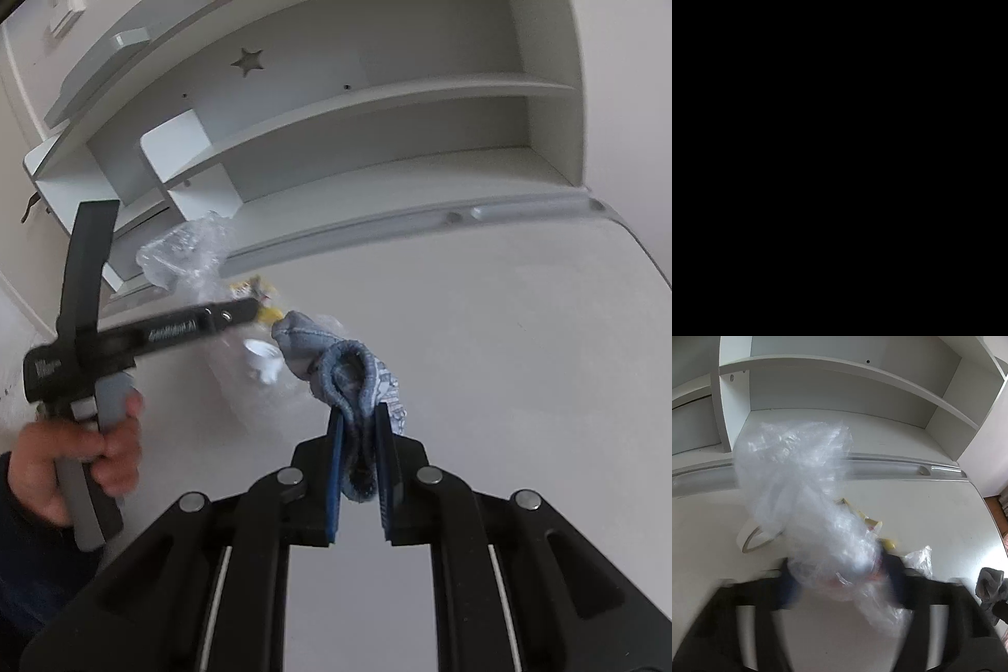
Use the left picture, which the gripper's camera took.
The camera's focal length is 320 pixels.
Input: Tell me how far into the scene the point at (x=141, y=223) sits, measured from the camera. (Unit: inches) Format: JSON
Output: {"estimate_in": 15.2}
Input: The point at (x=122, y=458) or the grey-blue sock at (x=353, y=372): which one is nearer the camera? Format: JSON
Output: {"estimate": "grey-blue sock at (x=353, y=372)"}
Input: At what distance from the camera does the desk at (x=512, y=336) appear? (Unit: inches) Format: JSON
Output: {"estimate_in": 7.1}
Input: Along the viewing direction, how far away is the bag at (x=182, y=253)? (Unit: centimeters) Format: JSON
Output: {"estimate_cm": 20.9}
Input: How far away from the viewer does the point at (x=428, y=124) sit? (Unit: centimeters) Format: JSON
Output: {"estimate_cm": 35.9}
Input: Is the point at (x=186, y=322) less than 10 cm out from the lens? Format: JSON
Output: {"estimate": false}
